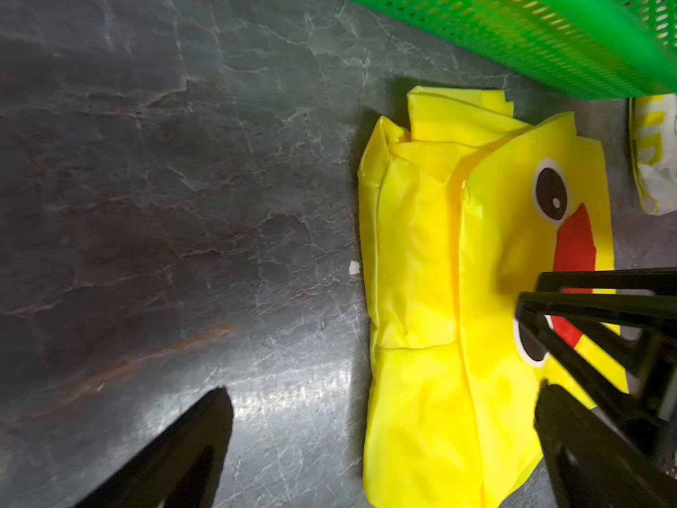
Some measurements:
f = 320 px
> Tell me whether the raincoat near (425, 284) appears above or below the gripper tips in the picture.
above
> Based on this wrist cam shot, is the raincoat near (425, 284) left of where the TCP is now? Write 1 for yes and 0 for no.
0
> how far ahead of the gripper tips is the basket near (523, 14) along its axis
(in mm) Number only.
109
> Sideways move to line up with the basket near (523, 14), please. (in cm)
right 6.4
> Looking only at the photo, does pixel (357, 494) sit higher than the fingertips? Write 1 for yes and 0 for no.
0
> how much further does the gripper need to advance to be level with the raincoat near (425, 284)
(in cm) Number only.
7.8
